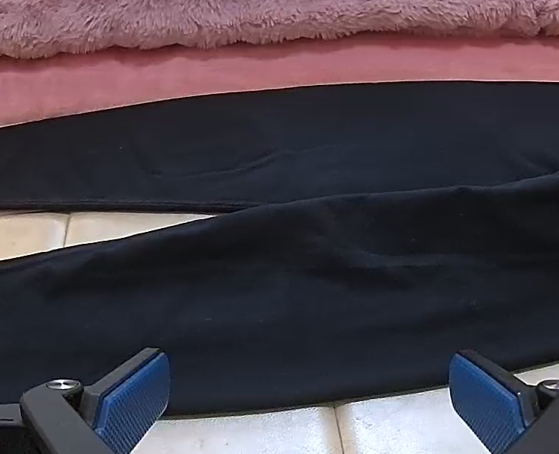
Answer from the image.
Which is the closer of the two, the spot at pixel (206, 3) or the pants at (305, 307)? the pants at (305, 307)
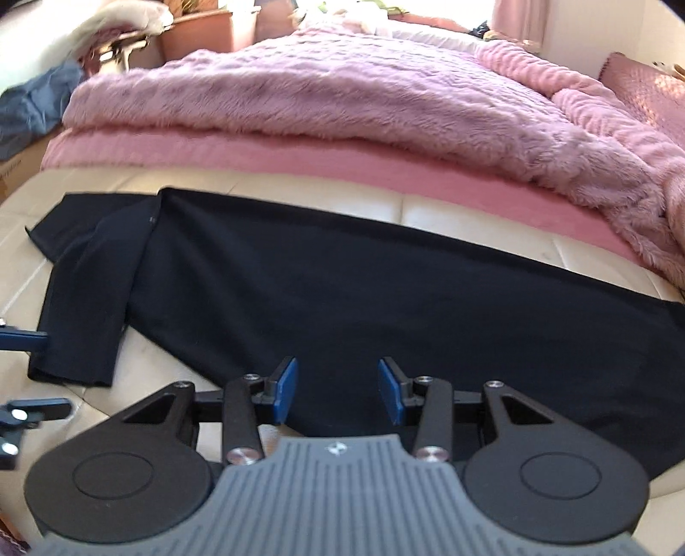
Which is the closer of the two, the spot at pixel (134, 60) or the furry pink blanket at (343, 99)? the furry pink blanket at (343, 99)
